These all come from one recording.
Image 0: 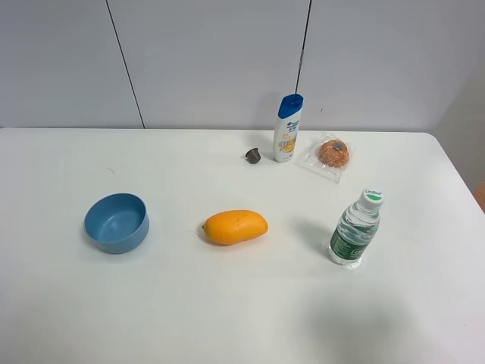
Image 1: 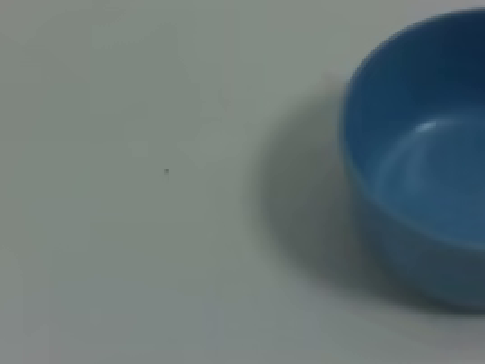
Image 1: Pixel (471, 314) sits 0.426 m from the camera.
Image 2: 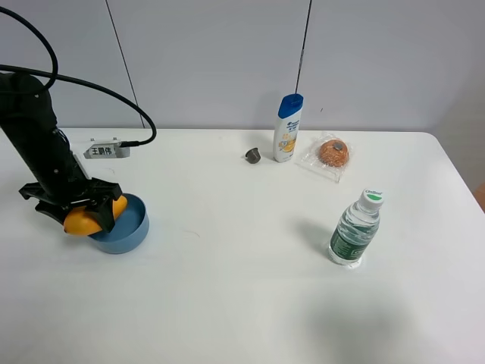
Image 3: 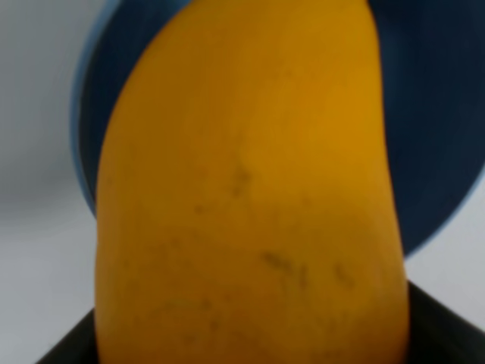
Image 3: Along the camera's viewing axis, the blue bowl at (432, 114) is 0.147 m out.
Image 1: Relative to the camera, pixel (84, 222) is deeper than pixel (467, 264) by 0.081 m.
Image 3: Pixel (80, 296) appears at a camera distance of 0.183 m.
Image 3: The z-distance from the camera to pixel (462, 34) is 0.129 m.
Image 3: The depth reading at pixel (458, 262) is 0.206 m.
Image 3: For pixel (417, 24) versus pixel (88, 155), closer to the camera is pixel (88, 155).
